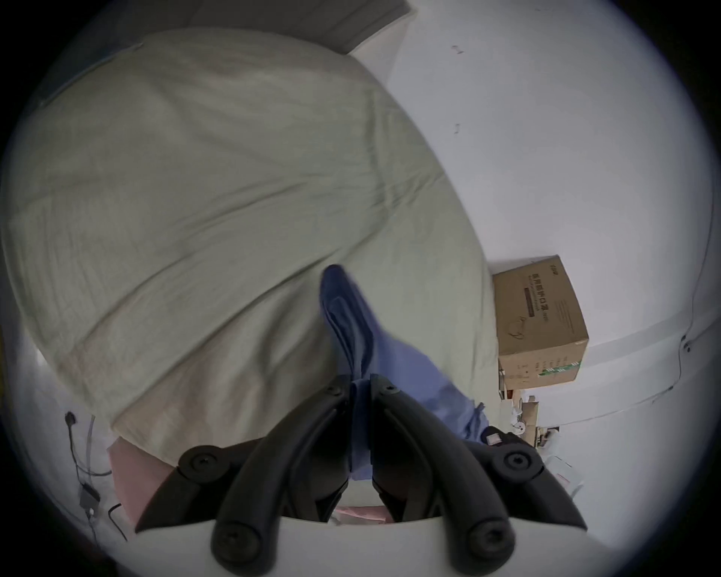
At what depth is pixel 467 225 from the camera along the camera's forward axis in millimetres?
899

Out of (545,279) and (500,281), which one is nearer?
(545,279)

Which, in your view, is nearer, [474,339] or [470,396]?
[470,396]

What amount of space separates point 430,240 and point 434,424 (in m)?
0.417

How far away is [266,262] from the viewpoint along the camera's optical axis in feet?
0.500

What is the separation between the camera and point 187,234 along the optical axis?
108mm

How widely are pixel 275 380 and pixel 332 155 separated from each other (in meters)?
0.268

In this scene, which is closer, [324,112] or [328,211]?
[328,211]

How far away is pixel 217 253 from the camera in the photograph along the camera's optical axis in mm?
124

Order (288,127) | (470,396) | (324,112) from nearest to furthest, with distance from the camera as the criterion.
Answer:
(288,127) < (324,112) < (470,396)

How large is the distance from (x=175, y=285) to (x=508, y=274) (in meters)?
1.514

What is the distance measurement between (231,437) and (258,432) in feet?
0.065

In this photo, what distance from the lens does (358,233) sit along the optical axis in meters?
0.247

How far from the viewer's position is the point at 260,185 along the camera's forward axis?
0.160m

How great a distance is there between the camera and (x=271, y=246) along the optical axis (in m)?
0.159

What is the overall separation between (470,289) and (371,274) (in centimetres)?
49.2

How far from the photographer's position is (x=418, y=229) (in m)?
0.392

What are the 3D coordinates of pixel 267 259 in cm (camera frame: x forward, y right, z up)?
(15.3, -7.1, 2.3)

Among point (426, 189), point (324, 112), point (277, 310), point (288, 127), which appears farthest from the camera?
point (426, 189)

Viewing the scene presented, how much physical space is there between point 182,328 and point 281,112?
257 millimetres

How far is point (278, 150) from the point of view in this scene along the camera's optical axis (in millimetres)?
181

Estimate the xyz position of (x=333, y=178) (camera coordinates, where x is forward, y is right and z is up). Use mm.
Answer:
(235, -33, 134)

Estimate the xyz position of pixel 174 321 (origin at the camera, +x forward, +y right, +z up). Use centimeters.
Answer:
(9.4, -11.0, -1.9)
